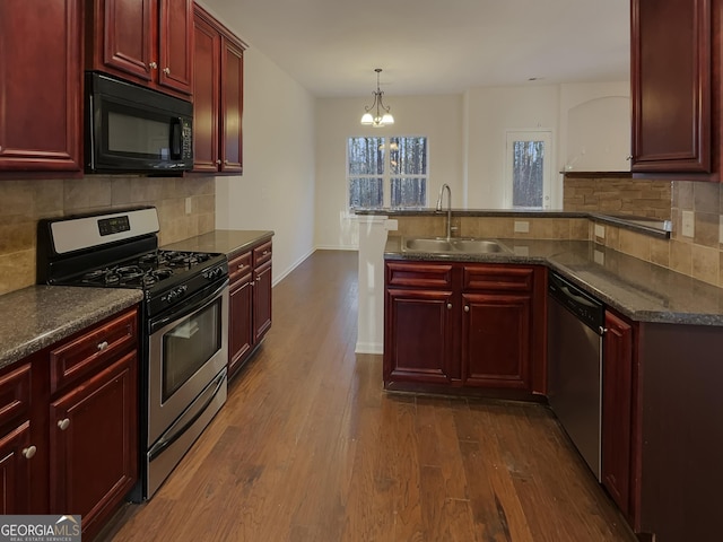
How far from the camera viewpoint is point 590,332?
213 cm

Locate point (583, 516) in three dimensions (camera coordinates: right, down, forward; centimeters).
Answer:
(88, 97, 196)

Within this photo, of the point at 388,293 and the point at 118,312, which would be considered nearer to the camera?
the point at 118,312

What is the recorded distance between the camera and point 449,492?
6.97ft

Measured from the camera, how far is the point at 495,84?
25.0ft

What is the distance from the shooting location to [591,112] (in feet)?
25.1

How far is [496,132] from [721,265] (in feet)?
21.1

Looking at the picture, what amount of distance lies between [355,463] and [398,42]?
14.9 ft

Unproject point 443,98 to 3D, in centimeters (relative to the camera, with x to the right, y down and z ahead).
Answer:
(144, -302, 870)

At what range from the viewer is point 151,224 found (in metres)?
2.89

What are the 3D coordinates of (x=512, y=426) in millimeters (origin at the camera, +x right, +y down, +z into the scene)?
(830, 855, 2730)

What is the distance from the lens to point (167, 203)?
10.6ft

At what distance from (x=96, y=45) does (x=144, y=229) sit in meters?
1.13

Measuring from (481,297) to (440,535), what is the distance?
54.4 inches

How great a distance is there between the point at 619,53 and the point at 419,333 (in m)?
4.92

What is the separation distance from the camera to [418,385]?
3.15 meters

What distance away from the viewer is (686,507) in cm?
170

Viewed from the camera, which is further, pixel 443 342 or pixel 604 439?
pixel 443 342

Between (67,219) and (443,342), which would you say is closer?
(67,219)

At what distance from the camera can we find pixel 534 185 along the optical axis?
8.09m

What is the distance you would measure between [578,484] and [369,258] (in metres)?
2.09

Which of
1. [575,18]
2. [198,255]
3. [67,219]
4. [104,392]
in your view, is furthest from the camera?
[575,18]

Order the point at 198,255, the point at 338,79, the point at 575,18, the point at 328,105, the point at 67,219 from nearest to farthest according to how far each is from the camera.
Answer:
the point at 67,219 < the point at 198,255 < the point at 575,18 < the point at 338,79 < the point at 328,105
